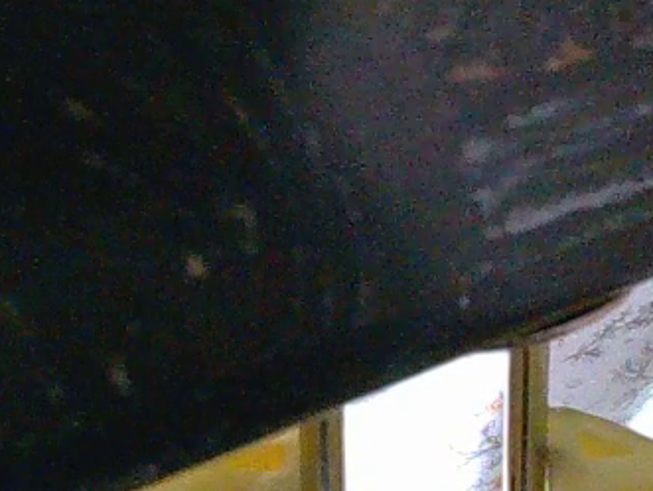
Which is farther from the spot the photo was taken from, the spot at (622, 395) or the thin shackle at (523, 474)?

the spot at (622, 395)

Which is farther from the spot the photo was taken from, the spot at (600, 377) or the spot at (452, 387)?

the spot at (600, 377)

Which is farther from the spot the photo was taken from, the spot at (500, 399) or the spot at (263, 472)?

the spot at (500, 399)

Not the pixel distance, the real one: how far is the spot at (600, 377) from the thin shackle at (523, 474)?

29.1 cm

